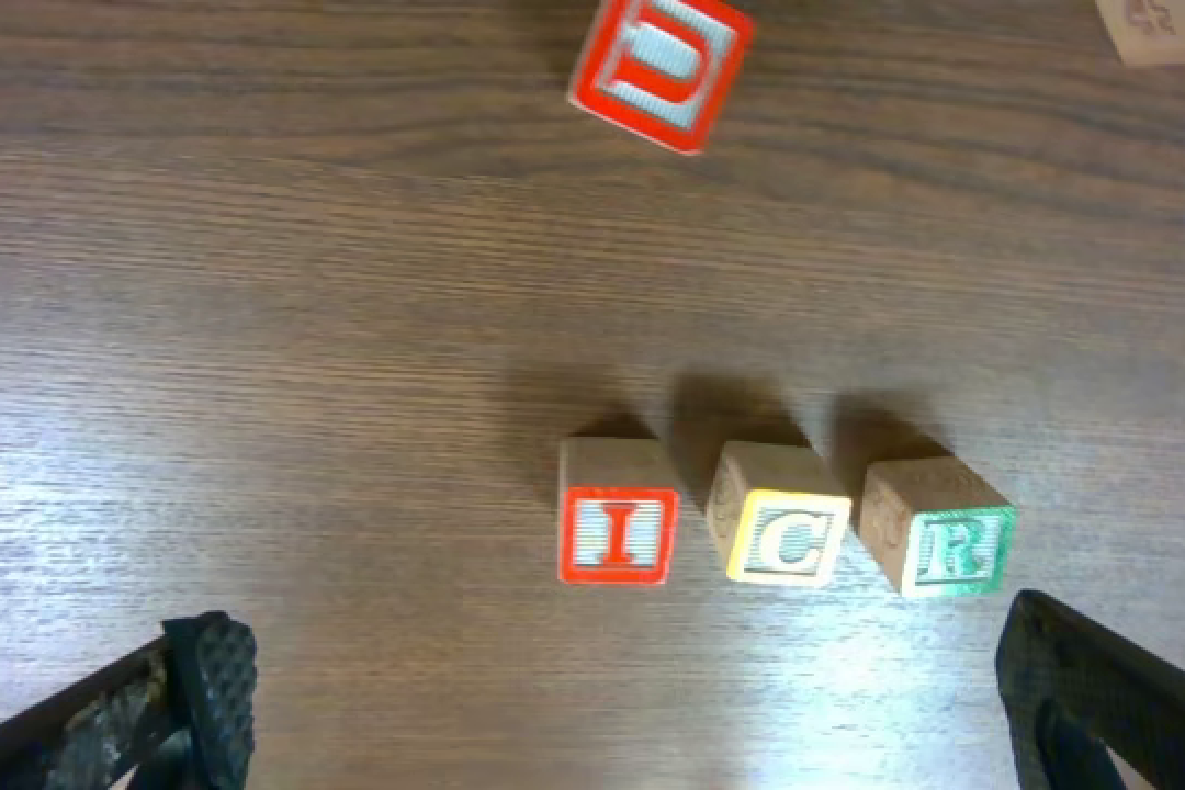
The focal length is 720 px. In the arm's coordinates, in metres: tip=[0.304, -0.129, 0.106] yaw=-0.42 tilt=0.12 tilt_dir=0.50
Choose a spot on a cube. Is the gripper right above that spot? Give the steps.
Cube: at (619, 486)
Where the gripper would land: (571, 369)
Error right in the image ≈ 0.012 m
Error up in the image ≈ -0.023 m
Image right, in the arm's axes = (cos(yaw), sin(yaw)) = (cos(-0.42), sin(-0.42)) = (0.913, -0.408)
Image up, in the arm's axes = (-sin(yaw), cos(yaw)) = (0.408, 0.913)
Move = error right * image right + error up * image up = 0.012 * (0.913, -0.408) + (-0.023) * (0.408, 0.913) = (0.002, -0.026) m
Target = tip + move = (0.304, -0.129) + (0.002, -0.026) = (0.306, -0.155) m
Length of the move = sqrt(0.002^2 + (-0.026)^2) = 0.026 m
Lined up (within 0.02 m)? 0.026 >= 0.02, so no
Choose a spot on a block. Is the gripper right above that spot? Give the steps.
Block: at (782, 505)
Where the gripper would land: (571, 369)
Error right in the image ≈ 0.056 m
Error up in the image ≈ -0.030 m
Image right, in the arm's axes = (cos(yaw), sin(yaw)) = (cos(-0.42), sin(-0.42)) = (0.913, -0.408)
Image up, in the arm's axes = (-sin(yaw), cos(yaw)) = (0.408, 0.913)
Move = error right * image right + error up * image up = 0.056 * (0.913, -0.408) + (-0.030) * (0.408, 0.913) = (0.039, -0.050) m
Target = tip + move = (0.304, -0.129) + (0.039, -0.050) = (0.343, -0.179) m
Length of the move = sqrt(0.039^2 + (-0.050)^2) = 0.063 m
Lined up (within 0.02 m)? 0.063 >= 0.02, so no
